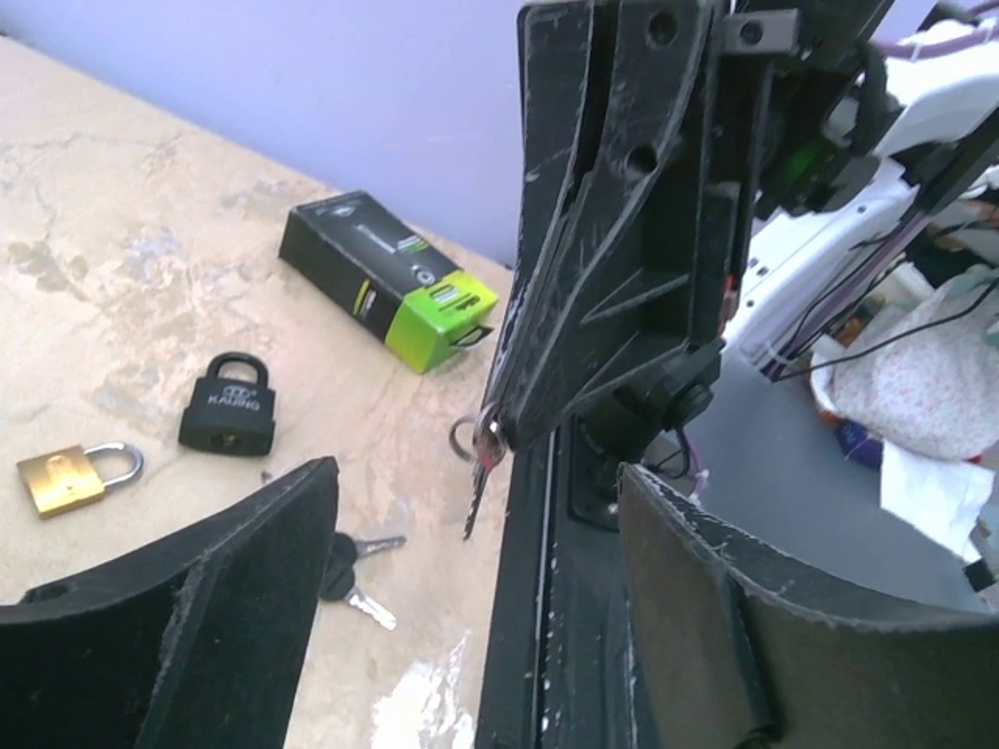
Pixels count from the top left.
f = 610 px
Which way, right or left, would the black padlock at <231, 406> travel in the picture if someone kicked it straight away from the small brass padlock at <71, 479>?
right
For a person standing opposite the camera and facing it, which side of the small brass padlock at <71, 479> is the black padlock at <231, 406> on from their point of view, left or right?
left
